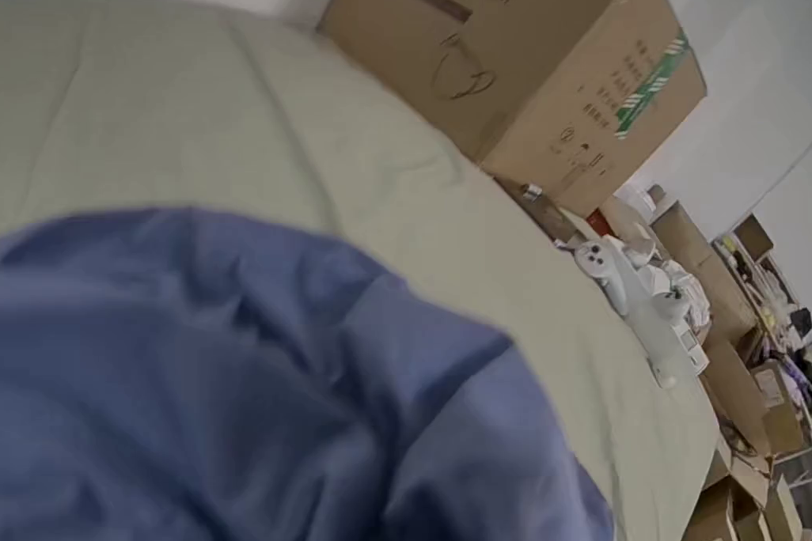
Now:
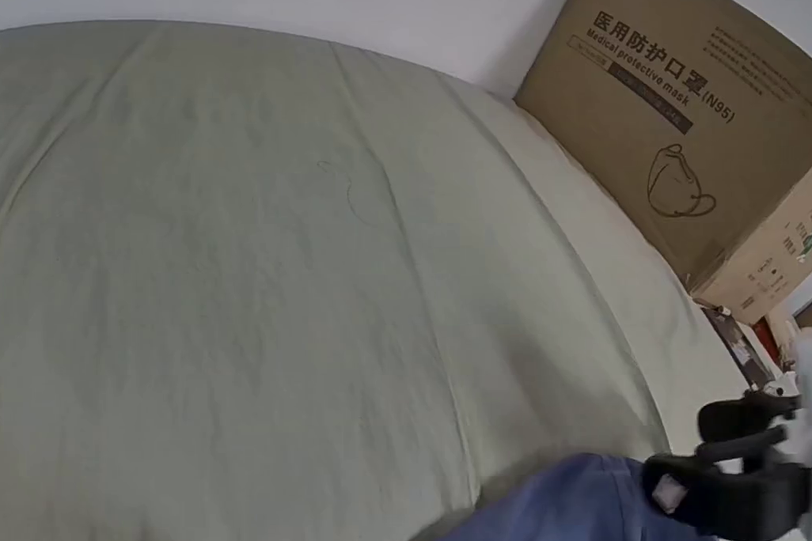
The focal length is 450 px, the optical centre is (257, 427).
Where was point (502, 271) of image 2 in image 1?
[162, 111]
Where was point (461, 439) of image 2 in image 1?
[32, 200]
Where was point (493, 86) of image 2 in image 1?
[292, 17]
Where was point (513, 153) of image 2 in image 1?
[264, 53]
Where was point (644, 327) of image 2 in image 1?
[363, 159]
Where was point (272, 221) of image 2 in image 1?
out of view
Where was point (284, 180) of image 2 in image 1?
out of view
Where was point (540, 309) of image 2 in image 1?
[192, 131]
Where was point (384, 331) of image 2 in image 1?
out of view
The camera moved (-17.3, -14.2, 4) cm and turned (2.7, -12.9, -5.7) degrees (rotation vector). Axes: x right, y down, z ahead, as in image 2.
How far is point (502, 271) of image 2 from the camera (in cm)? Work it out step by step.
In image 1: (162, 111)
Lens distortion: too large to triangulate
Depth by eye ≈ 30.8 cm
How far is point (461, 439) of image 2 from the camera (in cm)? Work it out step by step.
In image 1: (32, 200)
Lens distortion: too large to triangulate
Depth by eye ≈ 21.9 cm
